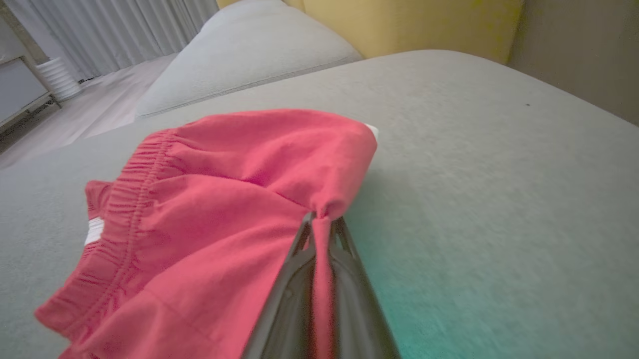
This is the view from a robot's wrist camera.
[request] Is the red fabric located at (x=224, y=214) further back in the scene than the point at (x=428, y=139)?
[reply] No.
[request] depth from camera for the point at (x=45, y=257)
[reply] The point at (x=45, y=257) sits about 17.3 centimetres away.
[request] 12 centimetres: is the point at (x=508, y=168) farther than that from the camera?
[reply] Yes.
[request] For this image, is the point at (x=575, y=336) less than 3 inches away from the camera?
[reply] No.
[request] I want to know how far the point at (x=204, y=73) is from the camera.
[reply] 56.8 centimetres, roughly.
